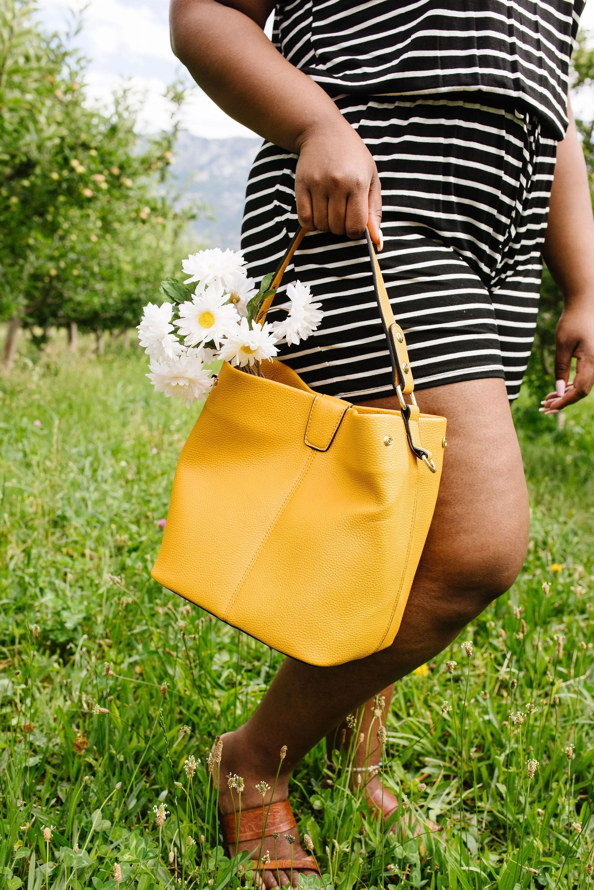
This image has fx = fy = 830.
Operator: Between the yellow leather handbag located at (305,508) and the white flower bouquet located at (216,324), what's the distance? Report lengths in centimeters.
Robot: About 22.0 cm.
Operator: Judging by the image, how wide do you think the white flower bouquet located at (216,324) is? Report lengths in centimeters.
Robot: About 19.4 cm.
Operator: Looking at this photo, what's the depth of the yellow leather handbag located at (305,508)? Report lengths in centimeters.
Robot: About 89.3 cm.
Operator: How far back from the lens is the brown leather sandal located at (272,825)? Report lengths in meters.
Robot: About 1.051 m.
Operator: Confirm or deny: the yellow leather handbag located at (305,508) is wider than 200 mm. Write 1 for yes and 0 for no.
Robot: 1
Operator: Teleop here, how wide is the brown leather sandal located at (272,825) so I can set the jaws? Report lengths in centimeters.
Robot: About 9.3 cm.
